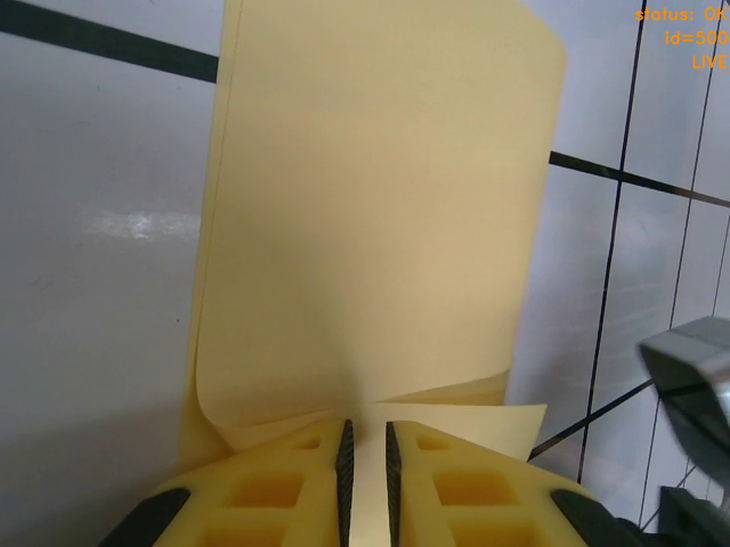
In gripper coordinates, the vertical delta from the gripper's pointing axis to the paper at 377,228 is 40 mm up.
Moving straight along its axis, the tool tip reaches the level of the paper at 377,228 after 19 mm.
